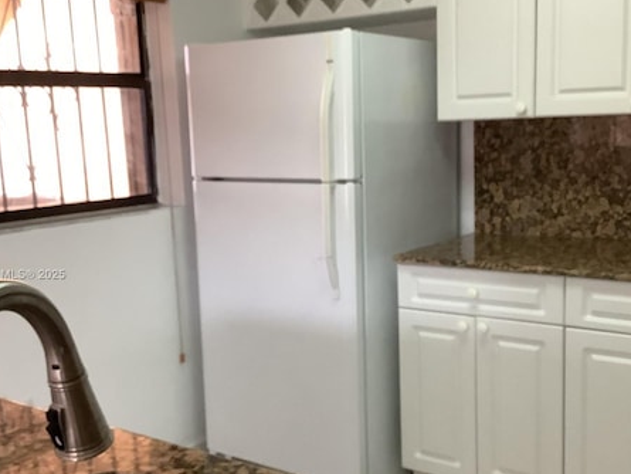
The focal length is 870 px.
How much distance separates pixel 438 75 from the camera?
307 centimetres

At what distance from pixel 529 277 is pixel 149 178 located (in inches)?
62.6

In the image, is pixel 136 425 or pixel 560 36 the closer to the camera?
pixel 560 36

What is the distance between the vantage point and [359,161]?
293 cm

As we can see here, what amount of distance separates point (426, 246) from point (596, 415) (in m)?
0.91

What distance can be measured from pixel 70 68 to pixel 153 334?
105cm

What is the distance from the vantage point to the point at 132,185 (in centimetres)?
346

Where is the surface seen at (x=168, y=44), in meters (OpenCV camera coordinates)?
(-0.57, -0.75, 3.42)

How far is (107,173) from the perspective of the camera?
3360mm

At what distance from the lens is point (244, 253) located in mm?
3245

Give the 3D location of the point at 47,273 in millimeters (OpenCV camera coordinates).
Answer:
(-930, 126, 3028)

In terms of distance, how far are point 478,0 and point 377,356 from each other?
1.28m

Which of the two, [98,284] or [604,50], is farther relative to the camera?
[98,284]

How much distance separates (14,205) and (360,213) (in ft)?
3.96

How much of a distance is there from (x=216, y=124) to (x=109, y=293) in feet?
2.43

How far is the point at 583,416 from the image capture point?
8.86 ft

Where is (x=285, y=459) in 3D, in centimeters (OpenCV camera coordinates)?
(-11, 85, 328)

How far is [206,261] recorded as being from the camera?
3.37 metres

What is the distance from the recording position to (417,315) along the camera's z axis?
3.02 meters

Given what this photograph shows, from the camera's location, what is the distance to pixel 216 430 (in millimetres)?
3461
